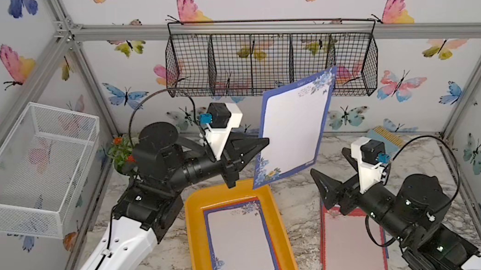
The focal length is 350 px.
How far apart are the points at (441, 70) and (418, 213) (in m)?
0.732
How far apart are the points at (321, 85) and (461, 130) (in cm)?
81.9
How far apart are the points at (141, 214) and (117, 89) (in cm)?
75.6
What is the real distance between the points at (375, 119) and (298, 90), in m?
0.732
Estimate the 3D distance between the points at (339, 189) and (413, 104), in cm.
73.8
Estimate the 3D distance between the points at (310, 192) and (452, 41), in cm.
59.9
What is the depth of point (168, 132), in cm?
51.4
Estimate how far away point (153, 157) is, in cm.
48.5
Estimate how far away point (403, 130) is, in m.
1.269
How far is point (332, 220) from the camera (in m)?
1.016
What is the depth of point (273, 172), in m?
0.725
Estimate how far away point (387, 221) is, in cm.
58.0
